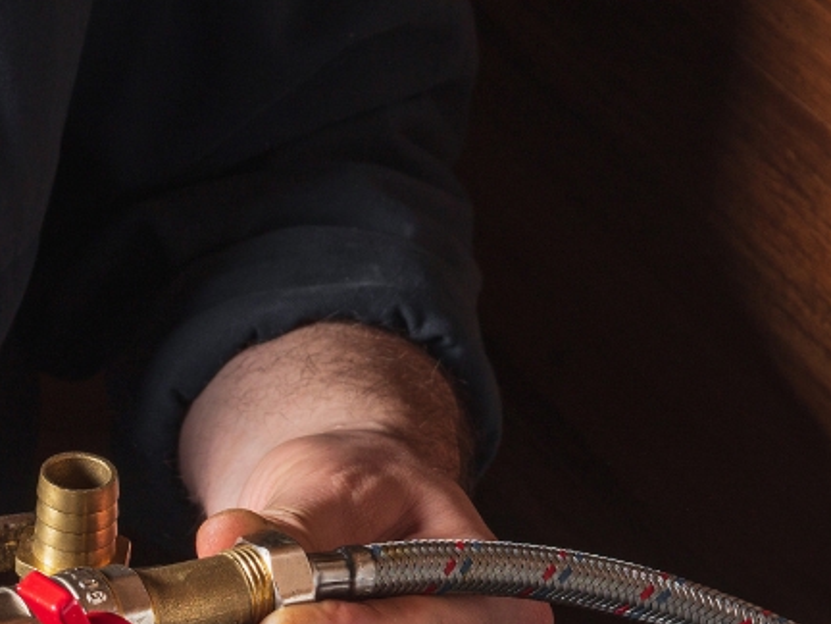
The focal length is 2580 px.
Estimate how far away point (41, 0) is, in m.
0.86
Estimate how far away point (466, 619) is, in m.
0.74
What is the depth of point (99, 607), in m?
0.62
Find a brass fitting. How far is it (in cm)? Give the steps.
Pixel: (229, 588)
Edges: (152, 609), (310, 565)
Apparent span = √((310 − 152)² + (609 − 565)²) = 164 px
Actual span ≈ 4.2 cm
Depth = focal length × actual span ÷ apparent span = 2580 × 4.2 ÷ 164 = 66.1 cm
